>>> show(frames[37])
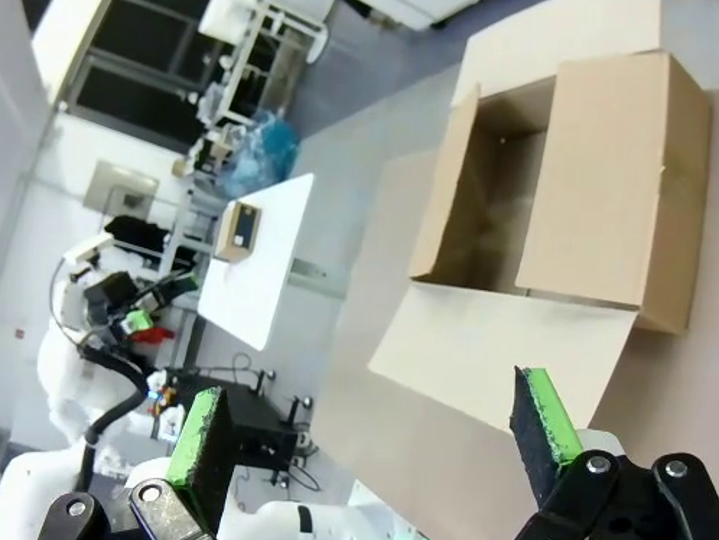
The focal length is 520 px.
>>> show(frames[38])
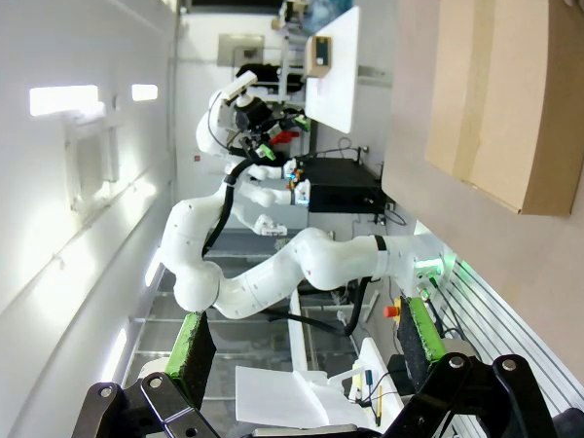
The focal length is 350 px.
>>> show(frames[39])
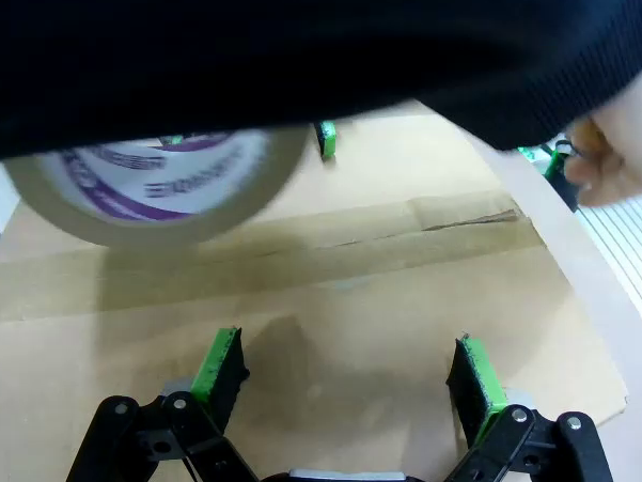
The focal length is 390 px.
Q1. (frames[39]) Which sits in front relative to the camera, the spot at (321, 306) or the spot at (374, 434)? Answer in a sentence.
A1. The spot at (374, 434) sits closer.

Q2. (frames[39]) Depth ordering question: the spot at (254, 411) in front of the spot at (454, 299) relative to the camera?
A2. yes

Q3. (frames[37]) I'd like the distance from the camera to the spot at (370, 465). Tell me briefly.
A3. 0.820 m.

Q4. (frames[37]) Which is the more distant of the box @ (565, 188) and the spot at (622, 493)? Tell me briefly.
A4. The box @ (565, 188).

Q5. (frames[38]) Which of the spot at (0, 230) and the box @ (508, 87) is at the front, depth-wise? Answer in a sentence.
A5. The box @ (508, 87) is closer.

